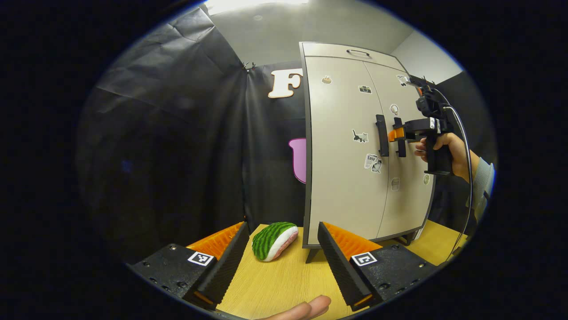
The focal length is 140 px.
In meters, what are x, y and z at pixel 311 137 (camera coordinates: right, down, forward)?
(0.081, -0.083, 0.398)

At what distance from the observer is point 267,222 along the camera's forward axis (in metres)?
0.871

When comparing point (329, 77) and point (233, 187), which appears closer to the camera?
point (329, 77)

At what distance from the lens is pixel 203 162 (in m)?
0.523

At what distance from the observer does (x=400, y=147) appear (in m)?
0.317

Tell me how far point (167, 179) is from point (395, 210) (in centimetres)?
75.1

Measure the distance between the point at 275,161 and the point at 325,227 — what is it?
737 millimetres

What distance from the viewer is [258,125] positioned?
871 mm

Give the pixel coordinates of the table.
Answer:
(284, 284)

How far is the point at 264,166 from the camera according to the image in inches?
33.99

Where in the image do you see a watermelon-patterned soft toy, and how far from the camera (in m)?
(275,240), 0.494 m

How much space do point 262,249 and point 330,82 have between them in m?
0.752

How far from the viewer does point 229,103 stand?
0.708 m

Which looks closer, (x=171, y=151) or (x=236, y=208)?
(x=171, y=151)

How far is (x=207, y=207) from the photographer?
1.742 ft

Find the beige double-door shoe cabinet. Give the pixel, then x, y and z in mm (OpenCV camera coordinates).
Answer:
(341, 195), at (171, 109, 380)

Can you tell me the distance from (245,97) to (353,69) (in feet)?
2.482

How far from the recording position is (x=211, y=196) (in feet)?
1.868

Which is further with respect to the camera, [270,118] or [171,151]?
[270,118]

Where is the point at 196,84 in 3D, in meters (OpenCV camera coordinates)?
(-0.351, -0.360, 0.413)
